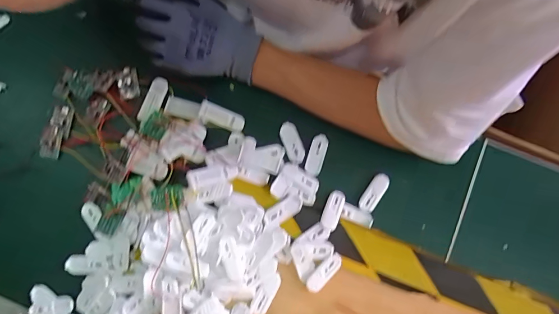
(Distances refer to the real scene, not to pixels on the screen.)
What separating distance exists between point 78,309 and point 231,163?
243mm

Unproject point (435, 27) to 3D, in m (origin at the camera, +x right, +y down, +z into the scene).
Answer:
(0.128, -0.106, 0.294)

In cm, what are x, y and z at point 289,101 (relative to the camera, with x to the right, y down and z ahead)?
(1.3, -7.1, 45.8)

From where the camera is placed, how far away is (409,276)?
0.410 meters

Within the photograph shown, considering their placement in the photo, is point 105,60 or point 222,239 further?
point 105,60

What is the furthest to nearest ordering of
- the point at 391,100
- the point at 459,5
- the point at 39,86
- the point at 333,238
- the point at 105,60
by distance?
the point at 105,60 > the point at 39,86 > the point at 333,238 > the point at 391,100 > the point at 459,5

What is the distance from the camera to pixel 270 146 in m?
0.445

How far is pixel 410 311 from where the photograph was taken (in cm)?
41.3

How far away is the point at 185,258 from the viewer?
0.395 m

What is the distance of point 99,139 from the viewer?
44.5cm

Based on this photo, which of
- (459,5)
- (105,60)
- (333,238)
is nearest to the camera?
(459,5)

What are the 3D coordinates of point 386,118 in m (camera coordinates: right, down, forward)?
(0.115, -0.041, 0.383)

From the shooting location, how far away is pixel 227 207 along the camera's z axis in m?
0.411

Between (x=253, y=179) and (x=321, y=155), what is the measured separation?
0.090 metres

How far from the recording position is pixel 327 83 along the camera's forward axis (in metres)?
0.431

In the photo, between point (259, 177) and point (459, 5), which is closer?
point (459, 5)

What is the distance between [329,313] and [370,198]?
14.1 centimetres

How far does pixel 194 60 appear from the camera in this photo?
40.2 cm

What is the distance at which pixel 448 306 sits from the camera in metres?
0.404

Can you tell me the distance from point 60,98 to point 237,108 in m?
0.221

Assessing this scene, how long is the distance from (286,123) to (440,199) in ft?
0.696

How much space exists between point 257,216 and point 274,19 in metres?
0.264

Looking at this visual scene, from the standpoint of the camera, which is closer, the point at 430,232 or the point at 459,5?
the point at 459,5
